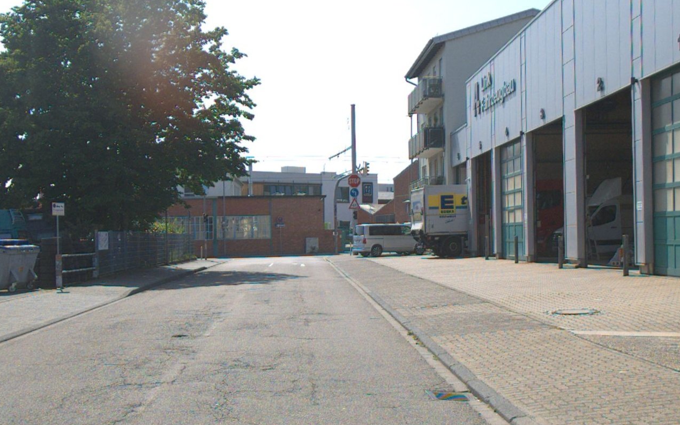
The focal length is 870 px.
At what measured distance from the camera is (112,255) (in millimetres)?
31749

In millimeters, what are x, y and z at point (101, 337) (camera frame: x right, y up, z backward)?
(-3732, -1870, -13404)

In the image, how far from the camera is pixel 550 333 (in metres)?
12.3

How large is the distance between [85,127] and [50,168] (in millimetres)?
2045

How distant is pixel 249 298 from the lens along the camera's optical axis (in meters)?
20.9

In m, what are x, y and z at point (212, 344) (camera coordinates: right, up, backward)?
(-1.84, -1.81, -12.39)

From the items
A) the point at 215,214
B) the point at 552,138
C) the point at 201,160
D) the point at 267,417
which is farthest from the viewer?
the point at 215,214

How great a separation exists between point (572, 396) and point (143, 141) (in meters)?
27.1

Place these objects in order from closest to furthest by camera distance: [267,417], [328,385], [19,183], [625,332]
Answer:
[267,417]
[328,385]
[625,332]
[19,183]

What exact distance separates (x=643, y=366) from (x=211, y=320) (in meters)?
8.59

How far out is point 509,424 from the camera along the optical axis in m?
7.30

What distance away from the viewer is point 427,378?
9625 millimetres

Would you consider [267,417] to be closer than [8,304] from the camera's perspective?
Yes

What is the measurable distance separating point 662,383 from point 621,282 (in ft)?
41.3

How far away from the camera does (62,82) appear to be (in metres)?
35.9

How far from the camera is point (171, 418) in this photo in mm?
7400

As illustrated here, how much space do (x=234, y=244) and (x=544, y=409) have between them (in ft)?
232

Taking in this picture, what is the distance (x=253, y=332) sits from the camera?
1389 cm

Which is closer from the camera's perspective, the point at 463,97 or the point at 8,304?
the point at 8,304

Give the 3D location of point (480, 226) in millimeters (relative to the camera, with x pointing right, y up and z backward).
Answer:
(7256, -694, -44919)

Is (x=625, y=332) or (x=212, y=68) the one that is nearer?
(x=625, y=332)

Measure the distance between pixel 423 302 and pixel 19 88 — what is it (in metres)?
21.1

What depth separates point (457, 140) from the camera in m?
47.9
